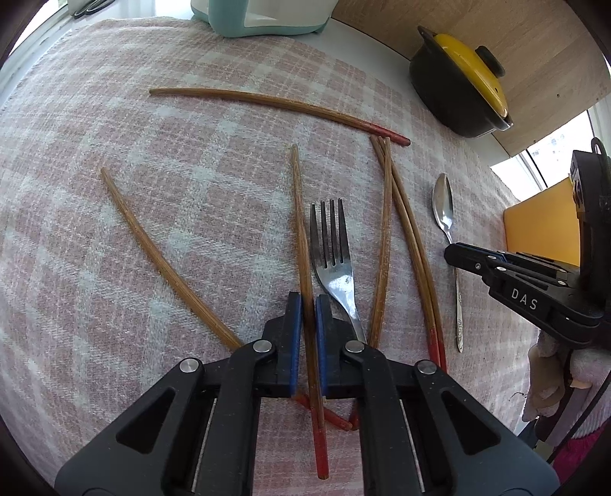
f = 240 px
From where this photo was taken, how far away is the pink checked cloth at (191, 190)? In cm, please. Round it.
12 cm.
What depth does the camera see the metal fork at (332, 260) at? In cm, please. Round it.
14 cm.
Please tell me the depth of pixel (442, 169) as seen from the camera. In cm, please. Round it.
21 cm.
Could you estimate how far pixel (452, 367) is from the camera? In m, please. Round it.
0.16 m.
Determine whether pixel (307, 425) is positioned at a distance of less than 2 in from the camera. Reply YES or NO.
NO.
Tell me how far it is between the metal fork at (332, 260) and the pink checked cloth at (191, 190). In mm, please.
90 mm.
